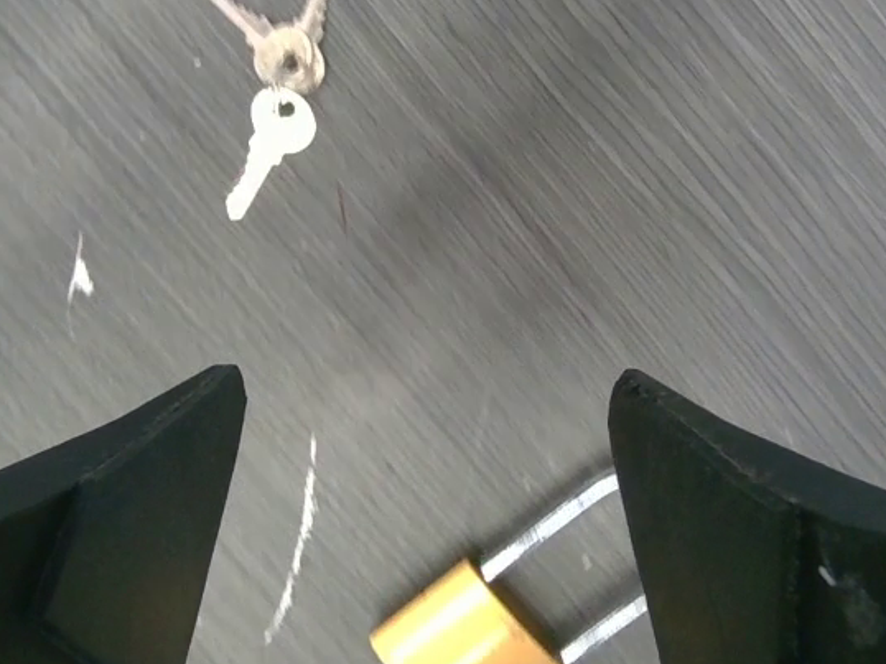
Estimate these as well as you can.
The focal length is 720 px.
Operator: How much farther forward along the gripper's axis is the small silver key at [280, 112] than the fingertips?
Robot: Around 0.108 metres.
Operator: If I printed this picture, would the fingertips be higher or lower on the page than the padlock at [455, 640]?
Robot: Higher.
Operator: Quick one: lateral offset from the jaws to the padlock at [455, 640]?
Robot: 0.010 metres right.
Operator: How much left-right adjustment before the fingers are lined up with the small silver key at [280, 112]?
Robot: 0.045 metres left.
